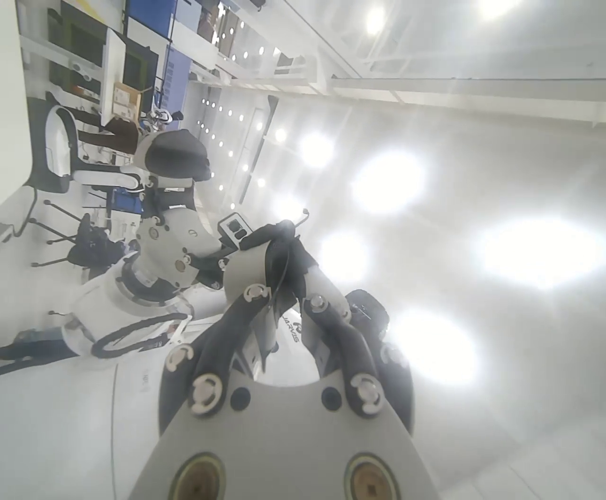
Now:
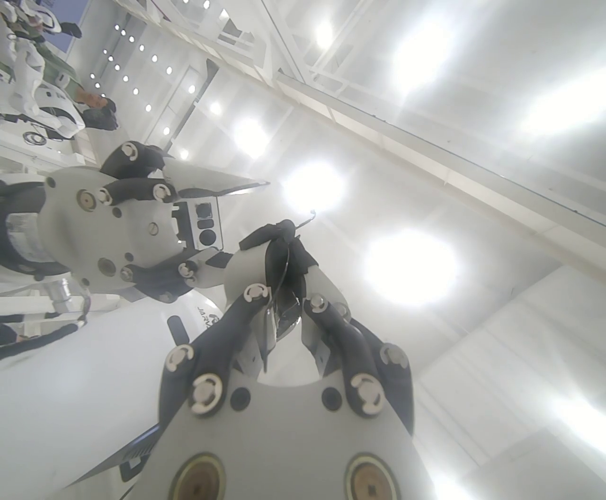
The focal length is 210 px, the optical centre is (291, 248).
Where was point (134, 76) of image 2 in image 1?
[219, 132]
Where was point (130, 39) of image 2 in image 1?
[212, 105]
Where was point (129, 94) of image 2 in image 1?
[217, 148]
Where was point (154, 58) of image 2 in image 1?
[230, 112]
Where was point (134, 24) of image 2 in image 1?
[213, 93]
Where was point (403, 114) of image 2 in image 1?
[494, 60]
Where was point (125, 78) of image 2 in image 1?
[213, 137]
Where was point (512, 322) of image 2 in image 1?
out of view
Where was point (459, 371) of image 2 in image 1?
out of view
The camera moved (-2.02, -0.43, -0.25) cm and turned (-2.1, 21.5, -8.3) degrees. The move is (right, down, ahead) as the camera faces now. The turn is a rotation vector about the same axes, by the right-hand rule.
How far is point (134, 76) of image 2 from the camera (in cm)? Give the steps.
In image 1: (219, 132)
Lens distortion: small
With the camera's turn undone = (219, 132) rotated by (2.1, -21.5, 8.3) degrees = (134, 76)
Parallax in x = 134 − 134 = 0 px, too small to triangulate
Estimated depth ≈ 555.7 cm
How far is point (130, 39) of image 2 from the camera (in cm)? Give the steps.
In image 1: (212, 105)
Lens distortion: small
With the camera's turn undone = (212, 105) rotated by (2.1, -21.5, 8.3) degrees = (128, 38)
Parallax in x = 128 − 130 = -2 px, too small to triangulate
Estimated depth ≈ 543.7 cm
